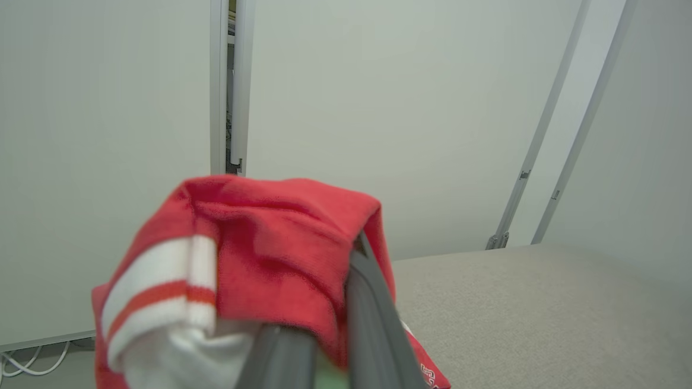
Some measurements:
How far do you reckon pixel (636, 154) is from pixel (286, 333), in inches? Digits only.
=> 43.1
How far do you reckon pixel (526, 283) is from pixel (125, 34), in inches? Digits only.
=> 35.0
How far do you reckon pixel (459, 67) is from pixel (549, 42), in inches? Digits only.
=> 13.7
